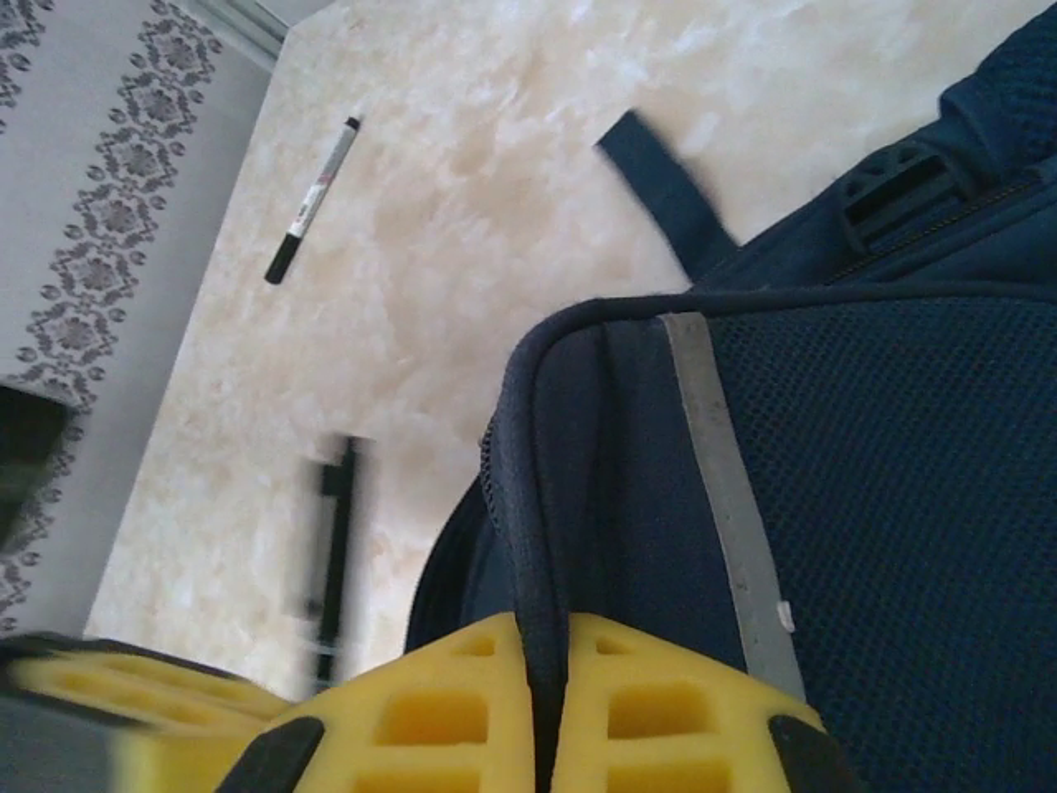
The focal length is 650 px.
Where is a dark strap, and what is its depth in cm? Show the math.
Position in the image: (699, 240)
Edges: (645, 208), (690, 176)
Size in pixels = √((690 − 645)² + (208 − 176)²) = 55 px
Real size ≈ 2.3 cm
Distance = focal length × real size ÷ size in pixels = 650 × 2.3 ÷ 55 = 27.2 cm
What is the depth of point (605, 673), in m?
0.07
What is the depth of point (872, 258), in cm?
18.7
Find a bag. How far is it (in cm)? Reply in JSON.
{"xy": [805, 441], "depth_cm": 11.9}
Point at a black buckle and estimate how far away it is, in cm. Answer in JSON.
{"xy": [909, 182], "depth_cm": 17.8}
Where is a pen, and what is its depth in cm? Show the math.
Position in the image: (321, 185)
Edges: (270, 283), (354, 118)
Size in pixels = √((354 − 270)² + (283 − 118)²) = 185 px
Real size ≈ 14.3 cm
Distance = focal length × real size ÷ size in pixels = 650 × 14.3 ÷ 185 = 50.2 cm
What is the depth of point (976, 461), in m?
0.12
